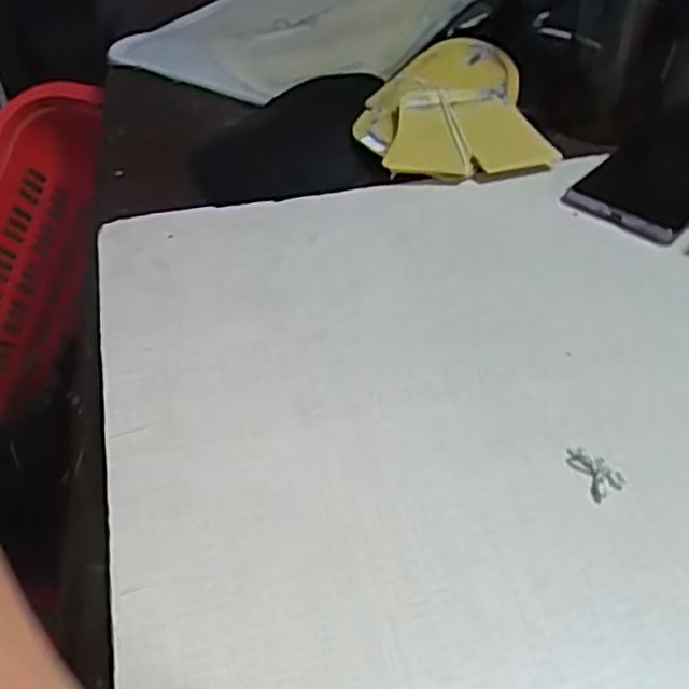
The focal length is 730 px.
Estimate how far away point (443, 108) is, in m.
0.493
